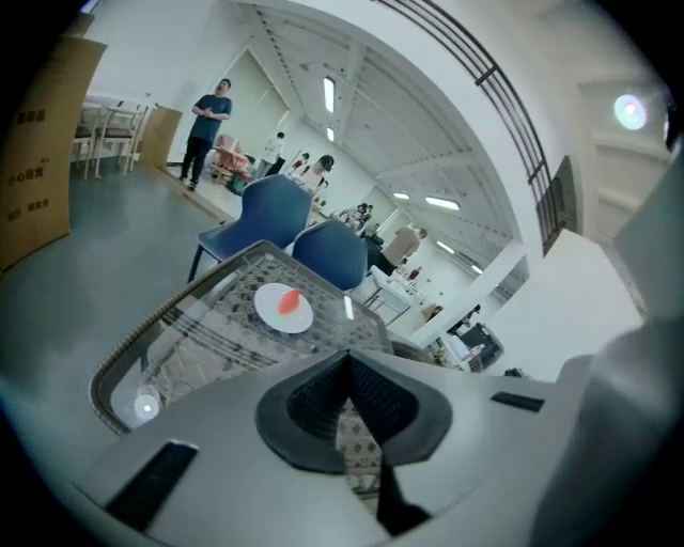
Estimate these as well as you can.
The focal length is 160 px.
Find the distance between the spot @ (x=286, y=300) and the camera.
0.36 m

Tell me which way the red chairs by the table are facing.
The chairs by the table are blue, not red, and they face the table.

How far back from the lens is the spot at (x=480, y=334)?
1.78 m

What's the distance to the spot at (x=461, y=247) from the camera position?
4.52 m

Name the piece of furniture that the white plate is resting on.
A glass-topped table

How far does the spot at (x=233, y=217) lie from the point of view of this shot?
2.07 m

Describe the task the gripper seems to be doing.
The gripper seems to be picking up or placing a small red object at a plate on the table.

